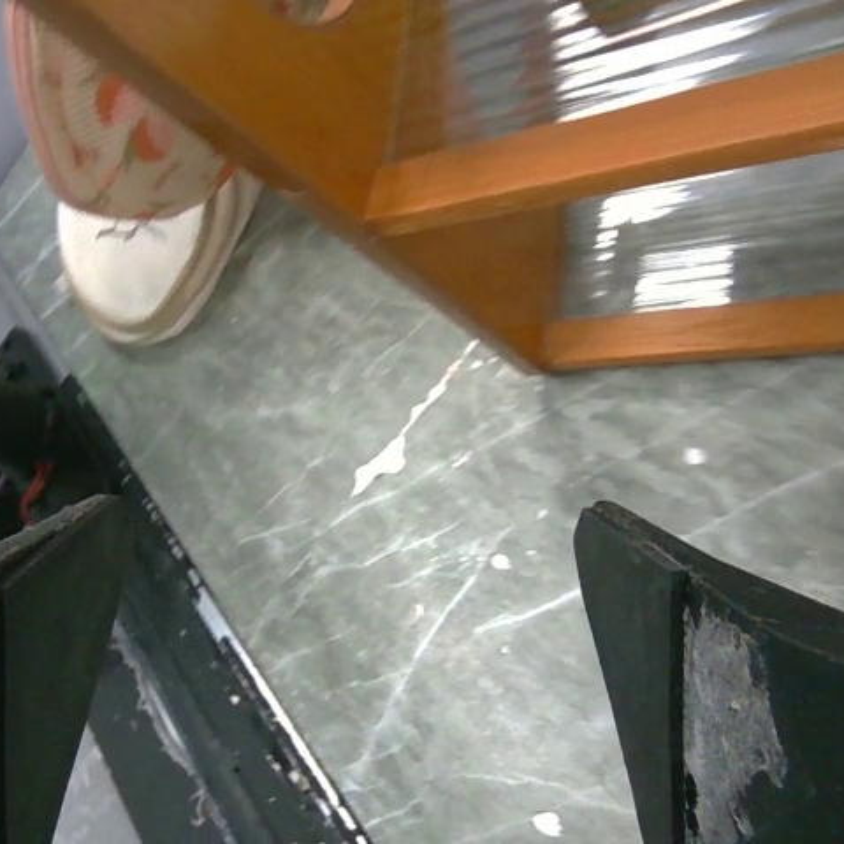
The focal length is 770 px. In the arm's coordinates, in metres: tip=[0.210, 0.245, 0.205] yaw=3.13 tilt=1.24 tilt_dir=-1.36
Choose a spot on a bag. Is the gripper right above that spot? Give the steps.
Bag: pixel (101, 109)
Where the gripper would land: (632, 590)
Offset right in the picture ≈ -0.174 m
Offset up in the picture ≈ 0.207 m
Picture right, in the arm's axes = (cos(yaw), sin(yaw)) = (cos(3.13), sin(3.13)) = (-1.000, 0.012)
Picture up, in the arm's axes = (-sin(yaw), cos(yaw)) = (-0.012, -1.000)
Move = offset right * picture right + offset up * picture up = -0.174 * (-1.000, 0.012) + 0.207 * (-0.012, -1.000) = (0.172, -0.209) m
Target = tip + move = (0.210, 0.245) + (0.172, -0.209) = (0.382, 0.036) m
Distance to move = sqrt(0.172^2 + (-0.209)^2) = 0.271 m
Lined up (within 0.02 m)? 0.271 >= 0.02, so no
